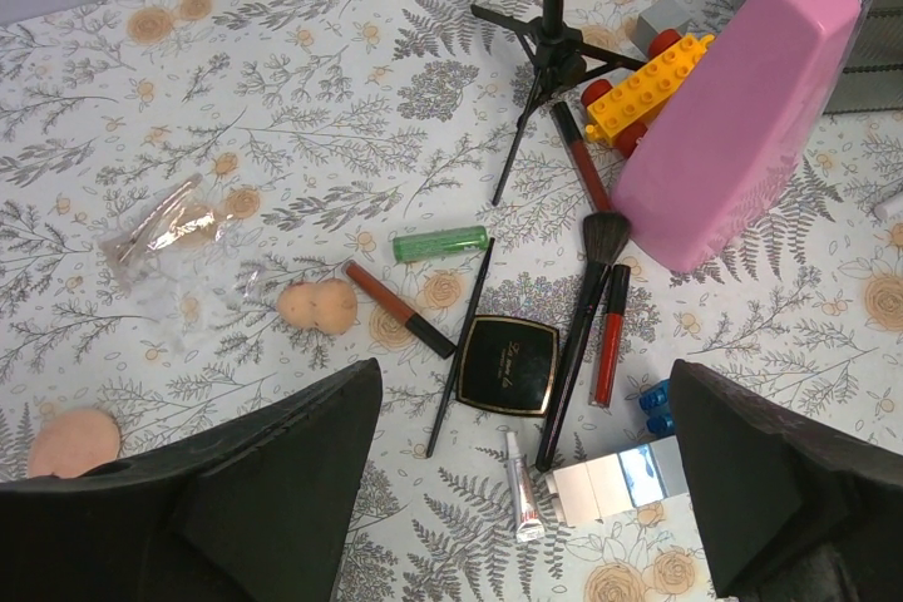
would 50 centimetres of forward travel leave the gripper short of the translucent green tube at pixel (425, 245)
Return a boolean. False
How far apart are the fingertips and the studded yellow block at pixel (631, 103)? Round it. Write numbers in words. Thirty-two centimetres
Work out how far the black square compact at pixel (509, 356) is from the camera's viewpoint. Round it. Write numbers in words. Thirty-seven centimetres
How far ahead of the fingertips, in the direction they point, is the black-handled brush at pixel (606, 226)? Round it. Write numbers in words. Twenty-two centimetres
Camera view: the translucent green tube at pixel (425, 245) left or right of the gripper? Left
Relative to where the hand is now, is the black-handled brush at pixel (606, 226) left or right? Right
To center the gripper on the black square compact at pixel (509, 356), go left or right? Left
